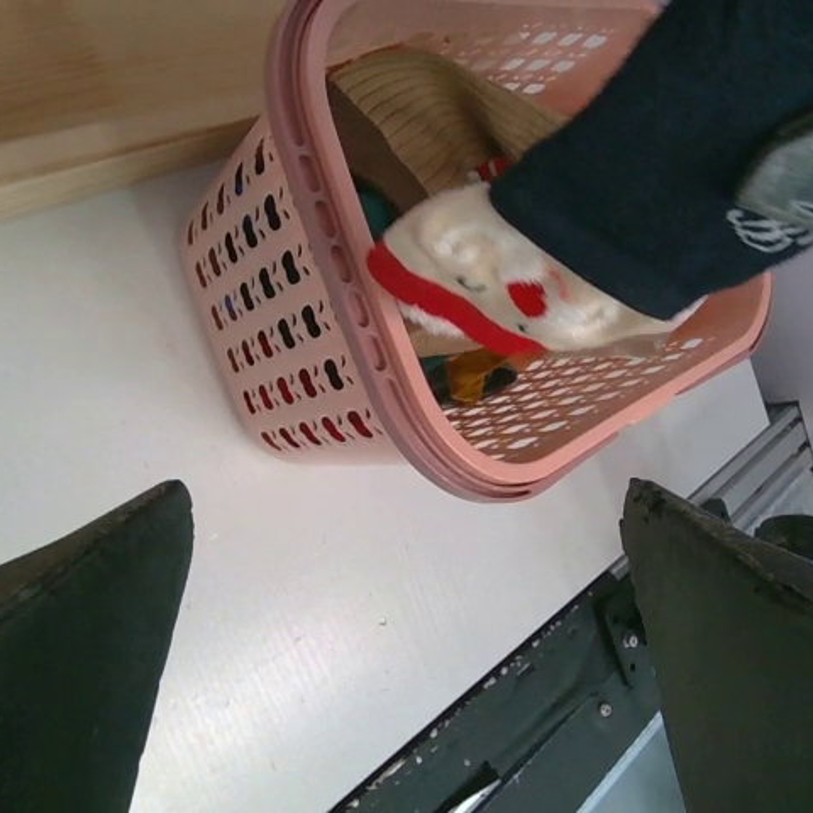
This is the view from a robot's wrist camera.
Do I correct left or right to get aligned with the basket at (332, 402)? left
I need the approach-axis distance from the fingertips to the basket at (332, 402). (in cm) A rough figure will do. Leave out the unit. 11
